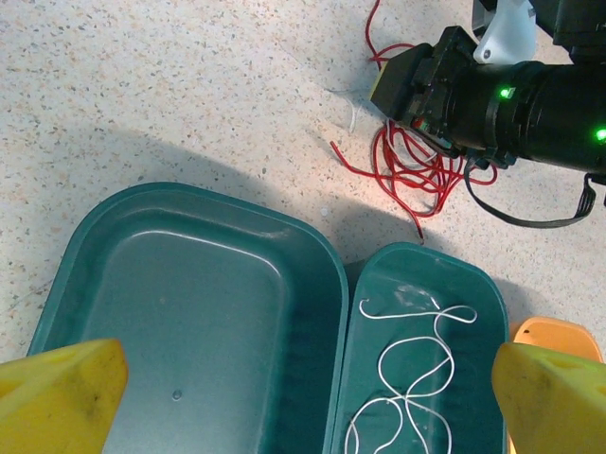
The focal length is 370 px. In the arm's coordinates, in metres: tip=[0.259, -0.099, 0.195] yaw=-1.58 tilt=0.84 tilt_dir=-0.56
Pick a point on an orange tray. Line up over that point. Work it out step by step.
Orange tray: at (554, 331)
Where the gripper would land: (174, 326)
Gap right in the image: about 0.368 m
Gap up in the image: about -0.010 m
Image right, in the arm's axes = (cos(yaw), sin(yaw)) = (cos(-1.58), sin(-1.58)) = (-0.009, -1.000)
Image up, in the arm's axes = (-sin(yaw), cos(yaw)) = (1.000, -0.009)
Move = gap right * image right + gap up * image up = 0.368 * (-0.009, -1.000) + (-0.010) * (1.000, -0.009) = (-0.013, -0.368) m
Target = tip + move = (0.259, -0.099) + (-0.013, -0.368) = (0.246, -0.467) m
Length of the move = sqrt((-0.013)^2 + (-0.368)^2) = 0.368 m
Lined up before moving (within 0.02 m)? 0.368 >= 0.02, so no
